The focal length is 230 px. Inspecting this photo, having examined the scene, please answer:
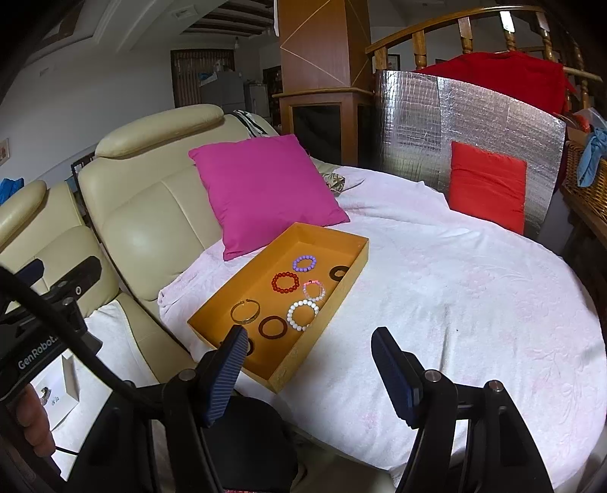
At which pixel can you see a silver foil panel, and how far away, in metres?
(455, 125), 0.789 metres

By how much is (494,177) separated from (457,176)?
18.9 centimetres

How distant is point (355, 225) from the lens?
2.333 ft

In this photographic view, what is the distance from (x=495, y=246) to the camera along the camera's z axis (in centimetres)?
57.2

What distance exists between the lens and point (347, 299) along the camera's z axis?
1.501 feet

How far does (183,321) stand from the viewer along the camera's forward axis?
0.48m

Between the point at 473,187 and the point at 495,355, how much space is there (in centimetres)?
78.5

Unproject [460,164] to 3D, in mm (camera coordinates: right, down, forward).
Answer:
(707, -476, 827)

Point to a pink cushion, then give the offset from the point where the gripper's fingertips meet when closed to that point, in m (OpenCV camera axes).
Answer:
(266, 189), offset (-0.113, -0.249, 0.478)

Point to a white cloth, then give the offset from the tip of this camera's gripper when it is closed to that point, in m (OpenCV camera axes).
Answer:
[474, 303], offset (0.364, 0.043, 0.280)

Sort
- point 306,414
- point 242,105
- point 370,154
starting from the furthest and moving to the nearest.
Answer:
point 242,105
point 370,154
point 306,414

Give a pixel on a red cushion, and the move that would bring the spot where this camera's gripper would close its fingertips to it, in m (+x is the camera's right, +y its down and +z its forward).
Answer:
(488,186), offset (0.786, -0.391, 0.615)

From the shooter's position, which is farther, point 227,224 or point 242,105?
point 242,105

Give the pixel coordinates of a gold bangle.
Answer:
[246,312]

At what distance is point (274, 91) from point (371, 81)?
4.45 m

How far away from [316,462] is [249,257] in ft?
1.91

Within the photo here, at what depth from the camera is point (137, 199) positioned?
0.53 m

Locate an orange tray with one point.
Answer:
[343,282]

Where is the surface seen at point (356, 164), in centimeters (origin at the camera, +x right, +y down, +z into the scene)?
(24.3, -50.9, 105.7)

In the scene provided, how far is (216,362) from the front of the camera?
0.08 meters

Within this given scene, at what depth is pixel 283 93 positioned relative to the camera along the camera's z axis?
938 mm

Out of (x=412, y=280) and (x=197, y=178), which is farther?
(x=197, y=178)

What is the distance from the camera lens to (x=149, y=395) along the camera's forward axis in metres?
0.06
